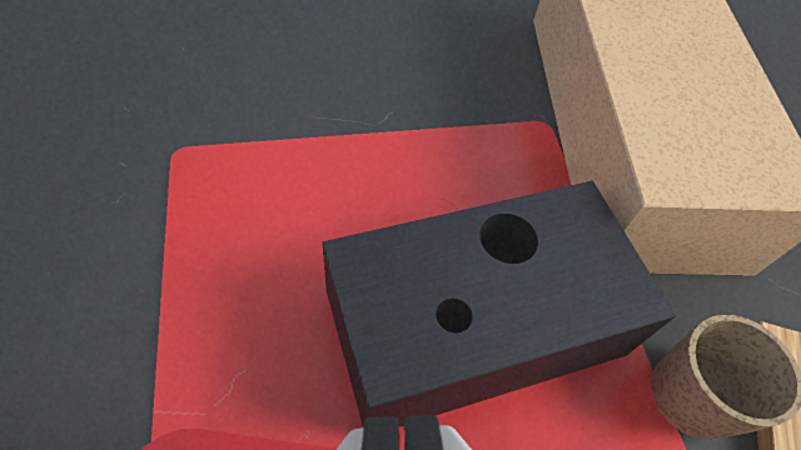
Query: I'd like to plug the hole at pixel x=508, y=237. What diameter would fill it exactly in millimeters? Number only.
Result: 26
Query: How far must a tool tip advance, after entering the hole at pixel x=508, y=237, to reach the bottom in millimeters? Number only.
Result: 29
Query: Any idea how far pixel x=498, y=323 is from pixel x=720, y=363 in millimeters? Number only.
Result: 122
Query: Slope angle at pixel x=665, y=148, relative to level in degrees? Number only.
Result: 0
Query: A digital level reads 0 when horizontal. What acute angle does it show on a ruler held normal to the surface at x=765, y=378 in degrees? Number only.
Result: 4
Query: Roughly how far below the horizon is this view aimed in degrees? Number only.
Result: 57
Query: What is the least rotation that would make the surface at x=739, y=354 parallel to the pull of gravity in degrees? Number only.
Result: 5
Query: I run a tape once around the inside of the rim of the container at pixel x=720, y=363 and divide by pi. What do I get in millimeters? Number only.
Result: 41
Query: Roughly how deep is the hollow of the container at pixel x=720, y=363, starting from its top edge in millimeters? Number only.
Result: 36
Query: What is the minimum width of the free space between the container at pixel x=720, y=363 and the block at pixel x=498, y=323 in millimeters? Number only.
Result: 10
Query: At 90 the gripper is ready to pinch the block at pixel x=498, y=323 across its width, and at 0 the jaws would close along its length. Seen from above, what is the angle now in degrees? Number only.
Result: 16
